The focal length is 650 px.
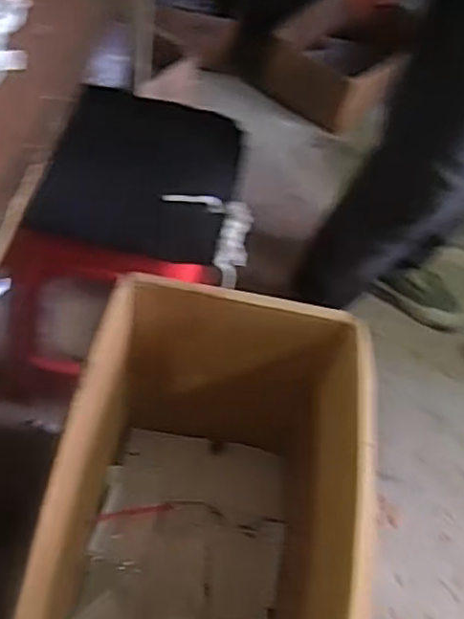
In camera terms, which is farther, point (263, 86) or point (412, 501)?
point (263, 86)

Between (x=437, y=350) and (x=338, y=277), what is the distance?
0.358 metres

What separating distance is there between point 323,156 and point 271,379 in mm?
1043

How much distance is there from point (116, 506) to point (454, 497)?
67.0 cm

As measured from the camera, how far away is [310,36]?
1.865 metres

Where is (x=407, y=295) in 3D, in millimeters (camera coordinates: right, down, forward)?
(376, -27, 1486)

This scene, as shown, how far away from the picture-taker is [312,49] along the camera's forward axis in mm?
1894

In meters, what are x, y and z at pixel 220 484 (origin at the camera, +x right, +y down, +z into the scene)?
(-0.023, 0.317, 1.163)

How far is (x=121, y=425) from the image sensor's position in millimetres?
1057

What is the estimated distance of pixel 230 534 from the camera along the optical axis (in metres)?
1.078

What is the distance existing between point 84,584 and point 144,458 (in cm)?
23.4

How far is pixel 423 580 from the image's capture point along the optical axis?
1208 mm

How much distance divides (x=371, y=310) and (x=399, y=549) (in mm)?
487

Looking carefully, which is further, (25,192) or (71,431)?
(71,431)

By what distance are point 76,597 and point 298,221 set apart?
989mm

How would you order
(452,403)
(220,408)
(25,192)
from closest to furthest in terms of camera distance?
(25,192)
(220,408)
(452,403)

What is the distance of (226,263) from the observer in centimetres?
93.0

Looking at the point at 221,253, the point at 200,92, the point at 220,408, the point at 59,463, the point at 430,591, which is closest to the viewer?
the point at 59,463

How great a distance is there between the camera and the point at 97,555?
0.976m

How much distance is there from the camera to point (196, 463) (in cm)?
116.3

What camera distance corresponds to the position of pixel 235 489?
1163 millimetres

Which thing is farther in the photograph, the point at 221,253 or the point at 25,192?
the point at 221,253

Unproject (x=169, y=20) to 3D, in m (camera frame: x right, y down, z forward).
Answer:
(-0.176, -0.780, 1.816)
